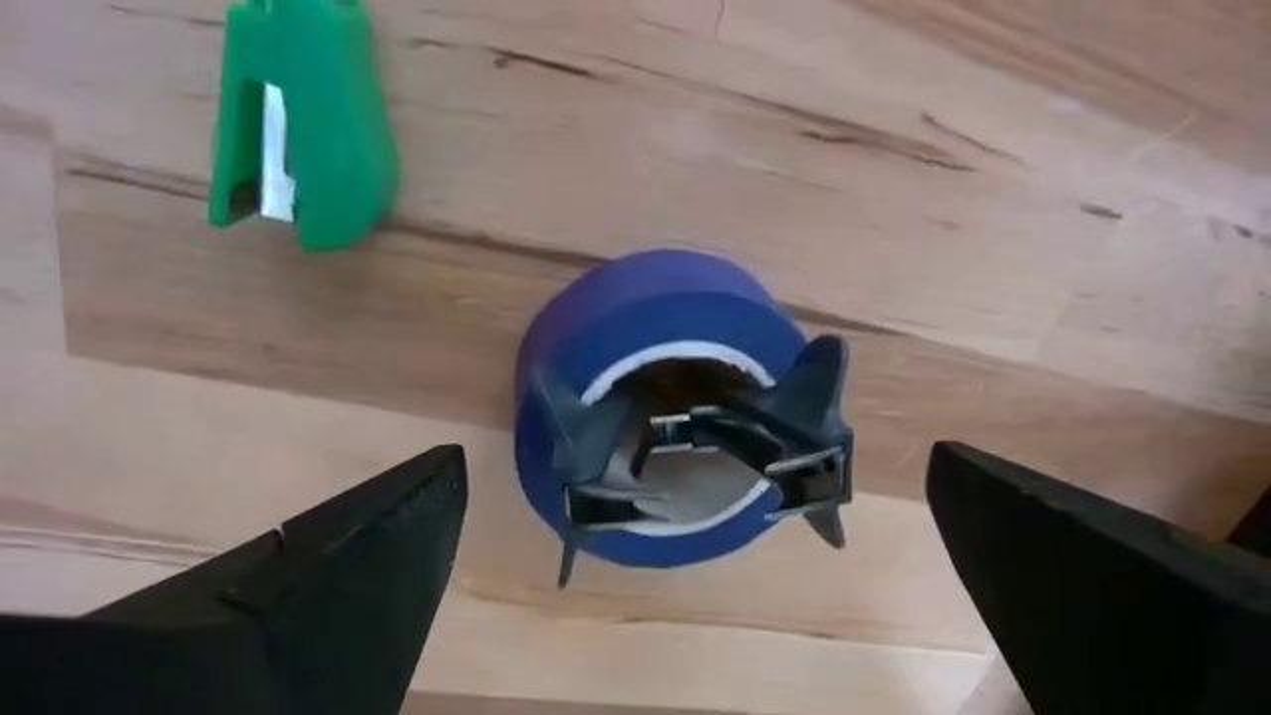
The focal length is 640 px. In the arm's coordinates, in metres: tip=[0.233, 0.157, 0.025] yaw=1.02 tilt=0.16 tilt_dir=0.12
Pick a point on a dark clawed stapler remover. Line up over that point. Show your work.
Dark clawed stapler remover: pixel (803, 398)
Where the gripper would land: (709, 454)
Offset right in the image: about 0.016 m
Offset up in the image: about 0.011 m
Image right, in the arm's axes = (cos(yaw), sin(yaw)) = (cos(1.02), sin(1.02)) = (0.523, 0.852)
Image up, in the arm's axes = (-sin(yaw), cos(yaw)) = (-0.852, 0.523)
Move = offset right * image right + offset up * image up = 0.016 * (0.523, 0.852) + 0.011 * (-0.852, 0.523) = (-0.001, 0.019) m
New position = tip + move = (0.233, 0.157) + (-0.001, 0.019) = (0.232, 0.176) m
Distance to move = sqrt((-0.001)^2 + 0.019^2) = 0.019 m
Lined up before moving (within 0.02 m)? 0.019 < 0.02, so yes
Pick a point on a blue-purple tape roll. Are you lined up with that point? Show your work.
Blue-purple tape roll: pixel (666, 302)
Where the gripper would land: (709, 454)
Offset right in the image: about -0.006 m
Offset up in the image: about 0.025 m
Image right, in the arm's axes = (cos(yaw), sin(yaw)) = (cos(1.02), sin(1.02)) = (0.523, 0.852)
Image up, in the arm's axes = (-sin(yaw), cos(yaw)) = (-0.852, 0.523)
Move = offset right * image right + offset up * image up = -0.006 * (0.523, 0.852) + 0.025 * (-0.852, 0.523) = (-0.024, 0.008) m
New position = tip + move = (0.233, 0.157) + (-0.024, 0.008) = (0.209, 0.165) m
Distance to move = sqrt((-0.024)^2 + 0.008^2) = 0.025 m
Lined up (within 0.02 m)? 0.025 >= 0.02, so no
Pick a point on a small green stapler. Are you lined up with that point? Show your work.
Small green stapler: pixel (300, 120)
Where the gripper would land: (709, 454)
Offset right in the image: about -0.061 m
Offset up in the image: about 0.054 m
Image right, in the arm's axes = (cos(yaw), sin(yaw)) = (cos(1.02), sin(1.02)) = (0.523, 0.852)
Image up, in the arm's axes = (-sin(yaw), cos(yaw)) = (-0.852, 0.523)
Move = offset right * image right + offset up * image up = -0.061 * (0.523, 0.852) + 0.054 * (-0.852, 0.523) = (-0.078, -0.024) m
New position = tip + move = (0.233, 0.157) + (-0.078, -0.024) = (0.155, 0.133) m
Distance to move = sqrt((-0.078)^2 + (-0.024)^2) = 0.082 m
Lined up (within 0.02 m)? 0.082 >= 0.02, so no
